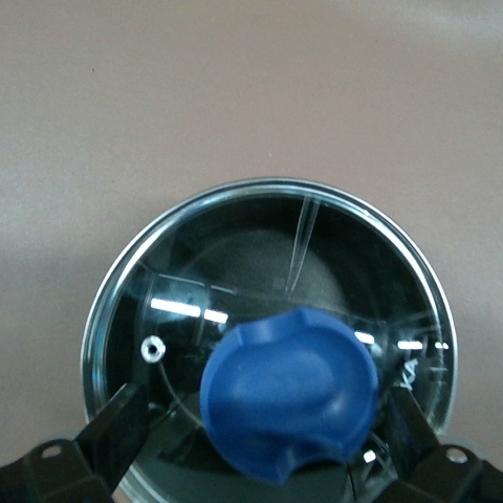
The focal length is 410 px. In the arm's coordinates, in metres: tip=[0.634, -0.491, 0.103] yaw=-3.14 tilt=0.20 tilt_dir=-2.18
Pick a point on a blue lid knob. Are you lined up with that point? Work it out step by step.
Blue lid knob: pixel (290, 393)
Where the gripper would land: (268, 409)
Gap right in the image ~ 0.006 m
Gap up in the image ~ 0.014 m
Image right, in the arm's axes = (cos(yaw), sin(yaw)) = (cos(-3.14), sin(-3.14)) = (-1.000, -0.002)
Image up, in the arm's axes = (-sin(yaw), cos(yaw)) = (0.002, -1.000)
Move = gap right * image right + gap up * image up = 0.006 * (-1.000, -0.002) + 0.014 * (0.002, -1.000) = (-0.006, -0.014) m
Goal = tip + move = (0.634, -0.491) + (-0.006, -0.014) = (0.628, -0.505) m
Length of the move = sqrt((-0.006)**2 + (-0.014)**2) = 0.015 m
Lined up (within 0.02 m)? 0.015 < 0.02, so yes
